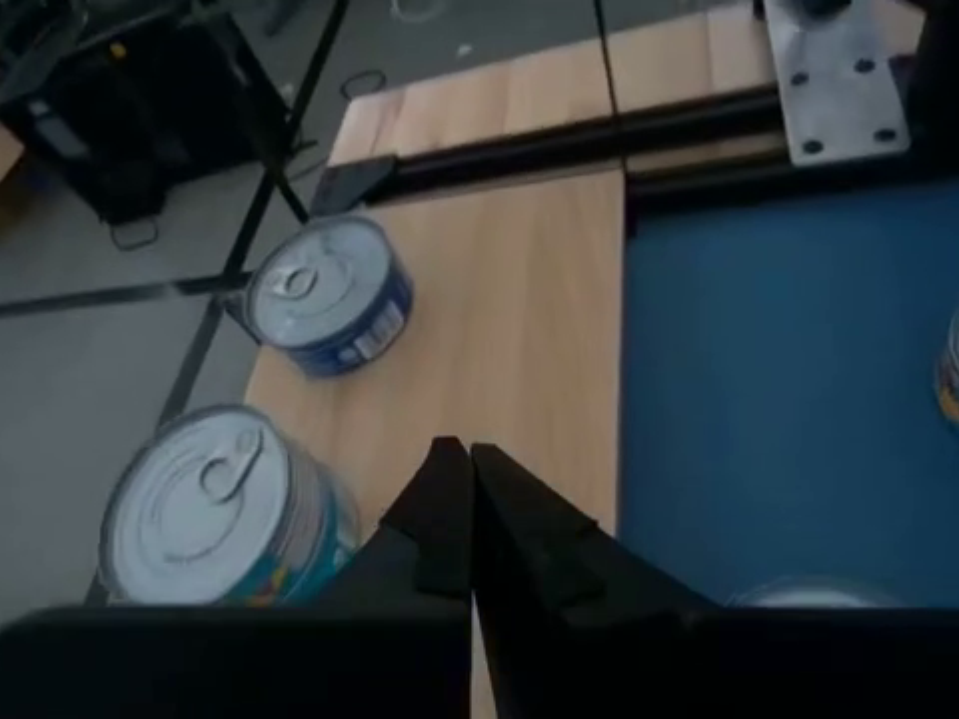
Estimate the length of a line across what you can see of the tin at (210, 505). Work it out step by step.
Actual size ≈ 9.5 cm
Endpoints: (108, 505), (352, 505)
Apparent size = 352 - 108 = 244 px
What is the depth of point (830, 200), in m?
0.321
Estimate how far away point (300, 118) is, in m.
2.183
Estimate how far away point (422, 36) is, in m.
2.295
